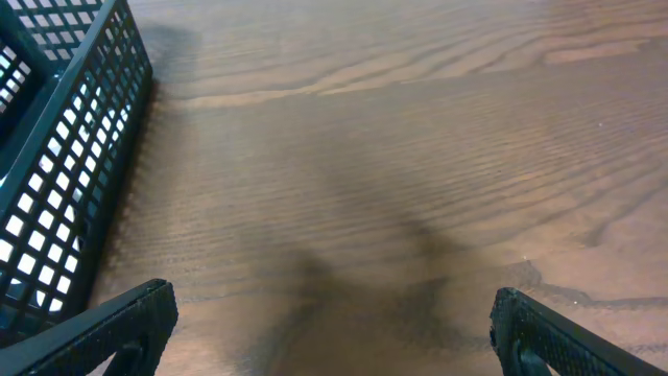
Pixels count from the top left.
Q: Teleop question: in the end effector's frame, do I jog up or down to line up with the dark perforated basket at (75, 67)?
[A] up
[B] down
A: A
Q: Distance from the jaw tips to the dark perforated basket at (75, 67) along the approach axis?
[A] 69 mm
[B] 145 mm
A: B
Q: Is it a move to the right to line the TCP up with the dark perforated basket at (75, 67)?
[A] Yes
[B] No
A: B
